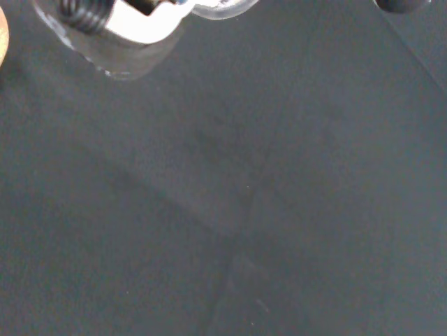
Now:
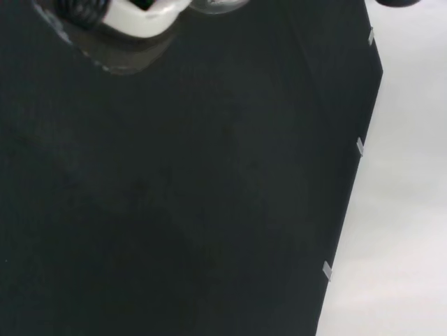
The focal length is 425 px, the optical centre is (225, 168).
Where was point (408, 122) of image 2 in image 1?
out of view
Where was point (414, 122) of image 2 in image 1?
out of view
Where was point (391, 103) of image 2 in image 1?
out of view
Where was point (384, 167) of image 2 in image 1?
out of view
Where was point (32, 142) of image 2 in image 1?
[132, 176]
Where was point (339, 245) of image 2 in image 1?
out of view
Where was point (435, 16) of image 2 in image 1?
out of view
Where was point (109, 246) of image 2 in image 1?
[225, 269]
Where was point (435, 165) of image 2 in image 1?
out of view
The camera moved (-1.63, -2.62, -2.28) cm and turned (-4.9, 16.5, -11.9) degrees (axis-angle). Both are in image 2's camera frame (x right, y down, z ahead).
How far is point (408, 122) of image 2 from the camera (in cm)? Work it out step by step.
Same point in image 1: out of view, so can't triangulate
Estimated depth ≈ 91.5 cm
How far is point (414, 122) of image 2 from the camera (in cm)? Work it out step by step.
Same point in image 1: out of view, so can't triangulate
Estimated depth ≈ 90.9 cm
